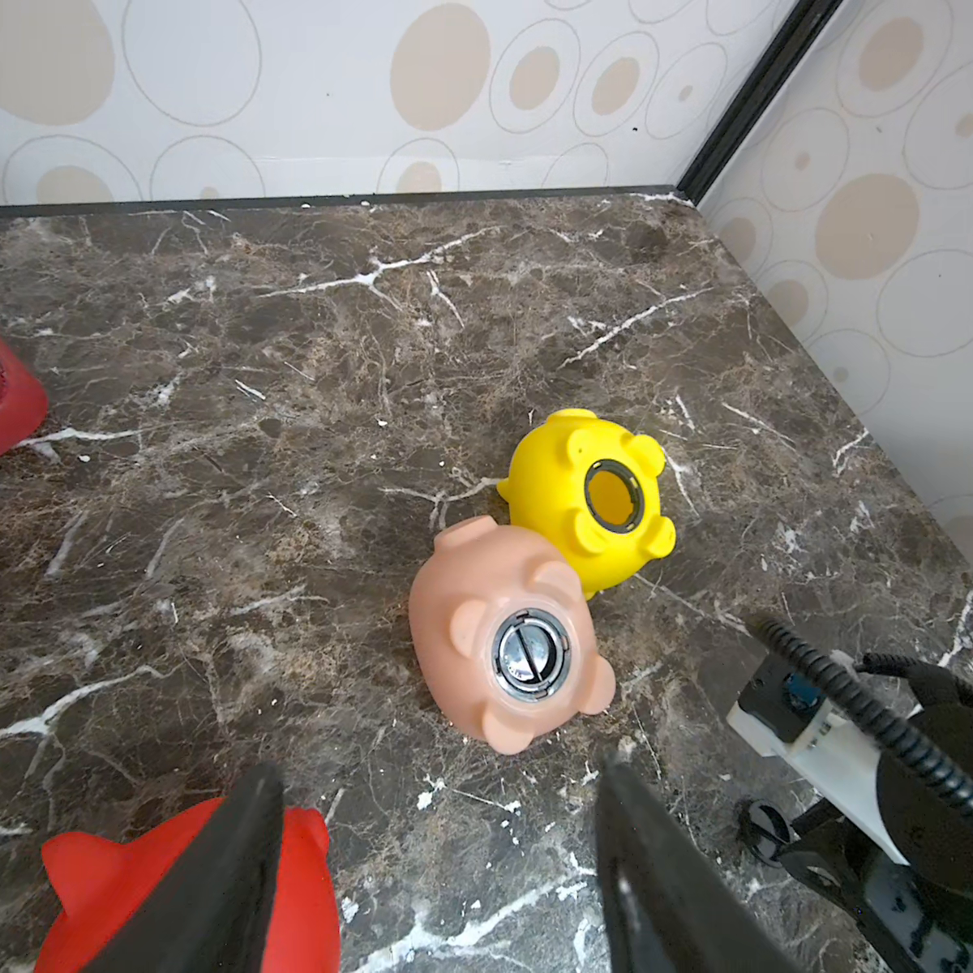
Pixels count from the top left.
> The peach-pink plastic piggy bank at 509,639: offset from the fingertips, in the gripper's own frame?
right by 1.5 inches, down by 4.2 inches, forward by 6.2 inches
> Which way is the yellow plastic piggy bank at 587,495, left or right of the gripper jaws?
right
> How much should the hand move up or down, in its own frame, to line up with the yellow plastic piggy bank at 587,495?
down by 2.8 inches
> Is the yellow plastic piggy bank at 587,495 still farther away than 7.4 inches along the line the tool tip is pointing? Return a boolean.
true
